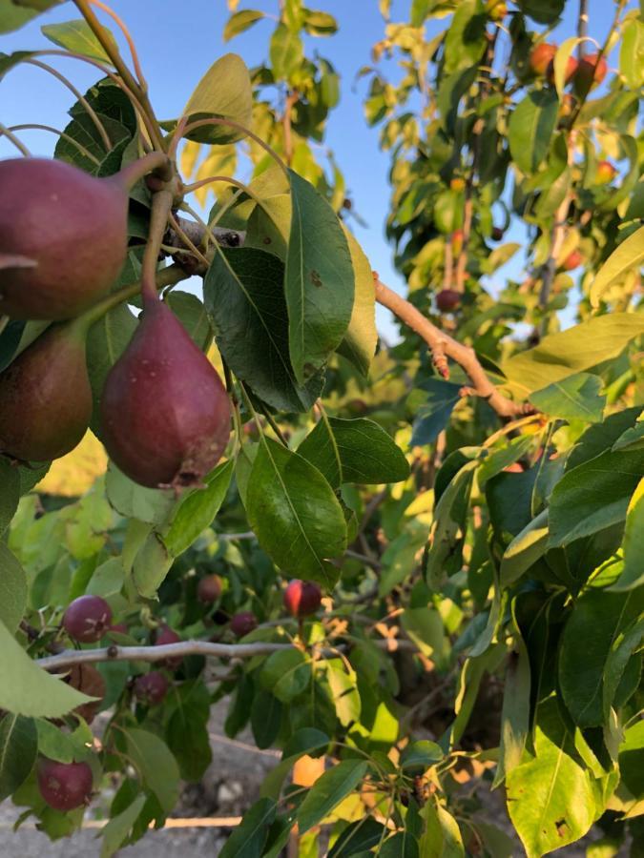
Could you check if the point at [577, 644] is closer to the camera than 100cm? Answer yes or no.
Yes.
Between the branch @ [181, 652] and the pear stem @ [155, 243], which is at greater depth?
The branch.
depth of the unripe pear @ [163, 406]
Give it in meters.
Approx. 0.304m.
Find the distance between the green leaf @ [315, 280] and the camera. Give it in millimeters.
Approx. 353mm.
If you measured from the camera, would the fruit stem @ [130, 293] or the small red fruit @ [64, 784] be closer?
The fruit stem.
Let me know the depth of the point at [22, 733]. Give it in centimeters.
Approx. 57.7cm.
